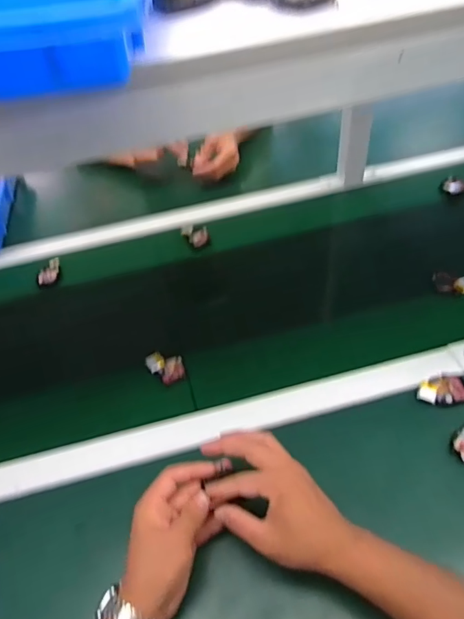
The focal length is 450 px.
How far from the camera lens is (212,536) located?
1.483ft

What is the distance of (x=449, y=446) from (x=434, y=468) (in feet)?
0.11

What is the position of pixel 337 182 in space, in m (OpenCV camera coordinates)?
(0.199, -0.244, 0.864)

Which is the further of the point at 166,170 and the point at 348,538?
the point at 166,170

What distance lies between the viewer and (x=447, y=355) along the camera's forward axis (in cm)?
60.2

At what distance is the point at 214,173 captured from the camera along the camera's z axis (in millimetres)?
874

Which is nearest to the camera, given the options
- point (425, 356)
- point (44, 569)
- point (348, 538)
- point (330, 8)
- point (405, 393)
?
point (330, 8)

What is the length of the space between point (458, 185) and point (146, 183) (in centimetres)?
60.2

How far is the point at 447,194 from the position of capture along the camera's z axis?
82.7 cm

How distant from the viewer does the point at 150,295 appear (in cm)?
88.6

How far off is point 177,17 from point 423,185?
647 millimetres

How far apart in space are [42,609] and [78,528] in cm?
7.8

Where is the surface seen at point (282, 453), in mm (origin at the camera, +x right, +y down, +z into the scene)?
(48, 138, 447)

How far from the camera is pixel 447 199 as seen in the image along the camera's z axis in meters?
0.83

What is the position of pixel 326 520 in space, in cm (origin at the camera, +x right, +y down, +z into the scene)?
(8.1, 18.2, 40.7)

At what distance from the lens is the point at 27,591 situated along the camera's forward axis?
478 mm

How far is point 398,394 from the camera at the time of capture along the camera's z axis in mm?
564

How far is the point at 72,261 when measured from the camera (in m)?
0.78

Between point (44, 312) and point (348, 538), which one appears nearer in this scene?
point (348, 538)

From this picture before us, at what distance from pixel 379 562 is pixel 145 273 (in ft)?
2.07

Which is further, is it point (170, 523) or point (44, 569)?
point (44, 569)

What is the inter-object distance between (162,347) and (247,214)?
12.45 inches

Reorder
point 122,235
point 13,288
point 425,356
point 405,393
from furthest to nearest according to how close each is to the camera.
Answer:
1. point 122,235
2. point 13,288
3. point 425,356
4. point 405,393
